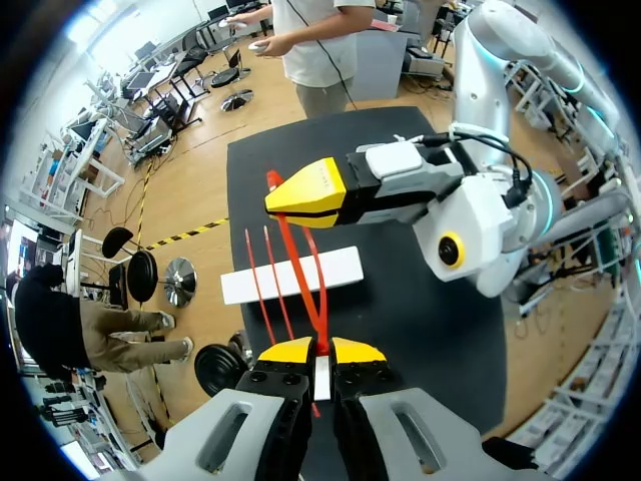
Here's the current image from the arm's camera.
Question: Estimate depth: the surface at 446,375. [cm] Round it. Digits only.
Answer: 41

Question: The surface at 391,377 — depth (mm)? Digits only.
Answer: 63

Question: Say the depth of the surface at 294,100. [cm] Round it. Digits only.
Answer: 164

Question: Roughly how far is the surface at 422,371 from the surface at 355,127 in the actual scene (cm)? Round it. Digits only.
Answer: 71

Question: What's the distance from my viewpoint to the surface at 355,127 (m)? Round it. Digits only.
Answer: 0.58

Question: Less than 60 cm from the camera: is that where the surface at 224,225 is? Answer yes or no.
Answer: no

